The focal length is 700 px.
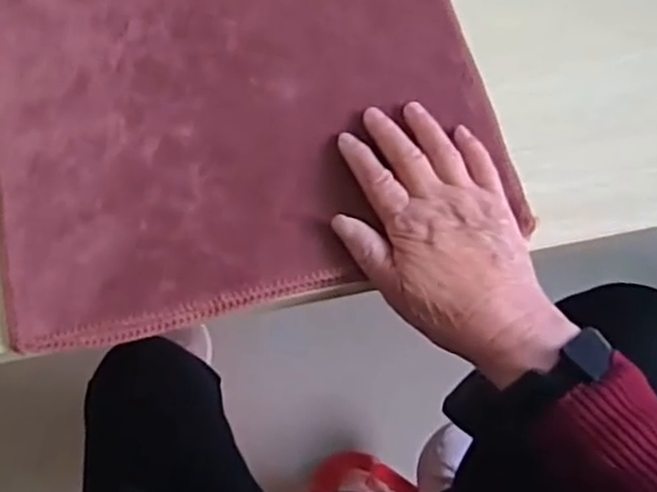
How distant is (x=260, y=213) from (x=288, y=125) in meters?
0.064

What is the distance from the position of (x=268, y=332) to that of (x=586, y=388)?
875 millimetres

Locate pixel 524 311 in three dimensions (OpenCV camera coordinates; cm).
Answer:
(10.5, 3.5, 38.9)

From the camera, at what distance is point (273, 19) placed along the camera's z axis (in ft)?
1.587

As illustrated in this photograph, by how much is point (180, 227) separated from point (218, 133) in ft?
0.224

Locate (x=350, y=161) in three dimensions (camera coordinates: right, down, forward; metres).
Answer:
(0.013, -0.052, 0.433)

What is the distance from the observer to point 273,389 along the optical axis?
1.203 metres

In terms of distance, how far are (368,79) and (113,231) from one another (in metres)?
0.194

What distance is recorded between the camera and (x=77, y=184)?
0.443 metres

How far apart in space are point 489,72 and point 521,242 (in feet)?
0.414

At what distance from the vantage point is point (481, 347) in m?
0.384

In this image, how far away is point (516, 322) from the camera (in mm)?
382

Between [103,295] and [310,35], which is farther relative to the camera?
[310,35]

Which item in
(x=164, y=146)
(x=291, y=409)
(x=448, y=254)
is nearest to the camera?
(x=448, y=254)

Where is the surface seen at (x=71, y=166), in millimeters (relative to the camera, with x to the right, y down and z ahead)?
(-169, -52, 447)

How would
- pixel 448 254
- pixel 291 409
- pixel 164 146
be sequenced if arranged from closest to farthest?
pixel 448 254 → pixel 164 146 → pixel 291 409

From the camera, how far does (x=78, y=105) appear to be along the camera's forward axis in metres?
0.463

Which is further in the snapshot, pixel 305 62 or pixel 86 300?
pixel 305 62

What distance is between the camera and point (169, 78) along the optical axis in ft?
1.538

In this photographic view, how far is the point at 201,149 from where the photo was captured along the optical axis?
450 millimetres

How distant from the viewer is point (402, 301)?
40.3 cm

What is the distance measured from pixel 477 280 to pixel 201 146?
0.633ft

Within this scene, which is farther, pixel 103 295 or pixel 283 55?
pixel 283 55
